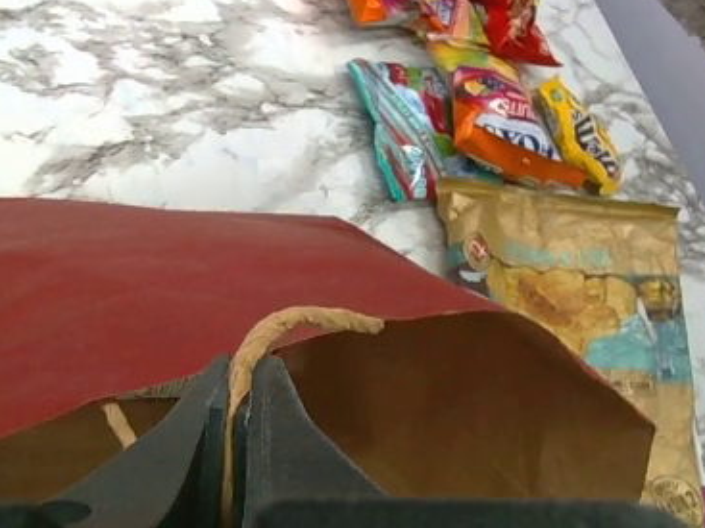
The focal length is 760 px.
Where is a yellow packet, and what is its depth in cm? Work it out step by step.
Location: (586, 146)
Edge pixels: (538, 91), (620, 185)
Apparent size = sqrt((620 - 538)^2 + (185 - 91)^2) = 125 px
Physical size: about 11.9 cm
Depth = focal length * physical size / apparent size = 760 * 11.9 / 125 = 72.4 cm
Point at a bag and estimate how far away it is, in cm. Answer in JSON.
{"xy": [586, 265], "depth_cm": 60.4}
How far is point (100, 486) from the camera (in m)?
0.082
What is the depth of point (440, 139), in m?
0.600
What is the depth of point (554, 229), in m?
0.616
